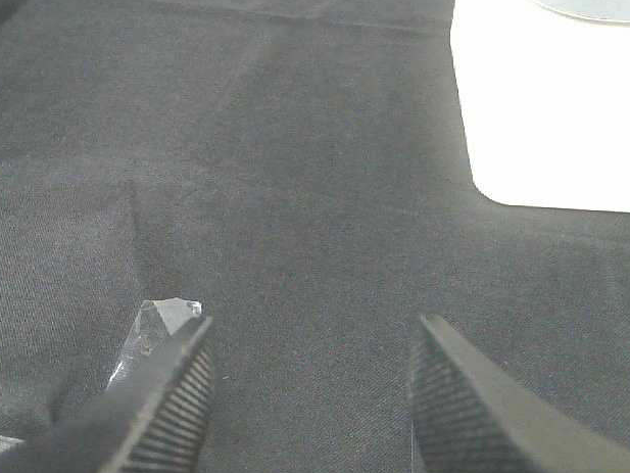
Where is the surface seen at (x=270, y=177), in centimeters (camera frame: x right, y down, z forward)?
(-4.4, -5.9, 50.3)

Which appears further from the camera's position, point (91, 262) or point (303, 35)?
point (303, 35)

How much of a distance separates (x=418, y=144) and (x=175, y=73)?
0.980ft

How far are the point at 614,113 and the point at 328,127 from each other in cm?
27.0

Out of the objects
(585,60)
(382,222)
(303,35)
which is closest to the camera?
(585,60)

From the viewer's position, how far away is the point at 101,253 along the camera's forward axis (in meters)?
0.44

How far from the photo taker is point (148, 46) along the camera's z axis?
0.64 m

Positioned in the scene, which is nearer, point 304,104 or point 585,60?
point 585,60

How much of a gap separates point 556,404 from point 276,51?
0.49 metres

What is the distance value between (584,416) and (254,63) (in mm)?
495

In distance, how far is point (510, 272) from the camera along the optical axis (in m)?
0.44

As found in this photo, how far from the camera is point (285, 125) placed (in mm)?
550

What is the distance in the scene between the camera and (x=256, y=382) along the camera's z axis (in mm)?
377

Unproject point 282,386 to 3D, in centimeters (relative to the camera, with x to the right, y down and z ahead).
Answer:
(-2.4, 10.9, 37.6)

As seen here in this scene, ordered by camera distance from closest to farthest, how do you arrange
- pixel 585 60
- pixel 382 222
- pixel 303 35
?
pixel 585 60 < pixel 382 222 < pixel 303 35

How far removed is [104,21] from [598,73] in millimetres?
592

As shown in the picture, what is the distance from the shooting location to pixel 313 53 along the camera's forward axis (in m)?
0.63

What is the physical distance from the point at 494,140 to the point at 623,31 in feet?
0.48

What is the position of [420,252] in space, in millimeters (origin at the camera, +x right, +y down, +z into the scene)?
(92, 14, 448)

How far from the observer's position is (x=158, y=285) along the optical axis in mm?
425

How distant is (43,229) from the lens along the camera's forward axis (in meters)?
0.46

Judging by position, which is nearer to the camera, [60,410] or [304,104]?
[60,410]

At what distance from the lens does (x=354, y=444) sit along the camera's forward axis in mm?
351
